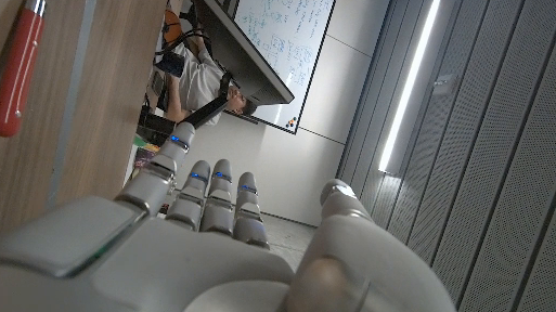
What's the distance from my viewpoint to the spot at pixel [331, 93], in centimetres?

around 243.3 centimetres

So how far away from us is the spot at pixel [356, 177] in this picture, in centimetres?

around 225.3 centimetres

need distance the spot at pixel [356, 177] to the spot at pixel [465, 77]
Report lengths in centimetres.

around 102.2 centimetres

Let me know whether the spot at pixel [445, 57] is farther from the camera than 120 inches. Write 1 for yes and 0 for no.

0

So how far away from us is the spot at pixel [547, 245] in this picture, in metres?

around 1.008 metres

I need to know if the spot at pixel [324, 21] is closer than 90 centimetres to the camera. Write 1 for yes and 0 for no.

0

